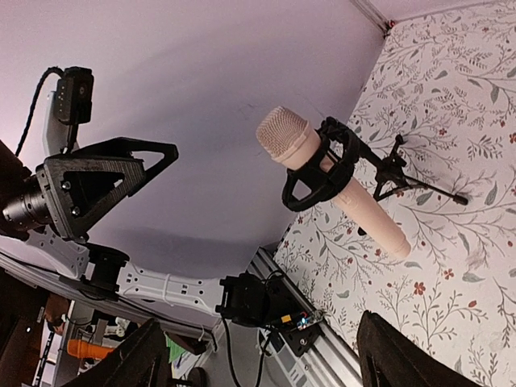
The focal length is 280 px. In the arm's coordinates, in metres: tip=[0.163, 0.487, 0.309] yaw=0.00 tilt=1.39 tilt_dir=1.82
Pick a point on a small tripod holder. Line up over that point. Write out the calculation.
Small tripod holder: pixel (325, 185)
Where the gripper would land: (474, 346)
Error right in the picture ≈ -0.013 m
Error up in the picture ≈ 0.147 m
Picture right, in the arm's axes = (cos(yaw), sin(yaw)) = (cos(0.00), sin(0.00)) = (1.000, 0.000)
Picture up, in the arm's axes = (-sin(yaw), cos(yaw)) = (0.000, 1.000)
Move = error right · picture right + error up · picture up = -0.013 · (1.000, 0.000) + 0.147 · (0.000, 1.000) = (-0.013, 0.147) m
New position = tip + move = (0.163, 0.487) + (-0.013, 0.147) = (0.150, 0.634) m
Length of the move = √((-0.013)² + 0.147²) = 0.148 m
Lined up already (within 0.02 m)? 0.148 ≥ 0.02, so no
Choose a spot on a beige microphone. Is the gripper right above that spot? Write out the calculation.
Beige microphone: pixel (287, 136)
Where the gripper would land: (474, 346)
Error right in the picture ≈ -0.003 m
Error up in the picture ≈ 0.170 m
Picture right, in the arm's axes = (cos(yaw), sin(yaw)) = (cos(0.00), sin(0.00)) = (1.000, 0.000)
Picture up, in the arm's axes = (-sin(yaw), cos(yaw)) = (0.000, 1.000)
Move = error right · picture right + error up · picture up = -0.003 · (1.000, 0.000) + 0.170 · (0.000, 1.000) = (-0.003, 0.170) m
New position = tip + move = (0.163, 0.487) + (-0.003, 0.170) = (0.160, 0.657) m
Length of the move = √((-0.003)² + 0.170²) = 0.170 m
Lined up (within 0.02 m)? 0.170 ≥ 0.02, so no
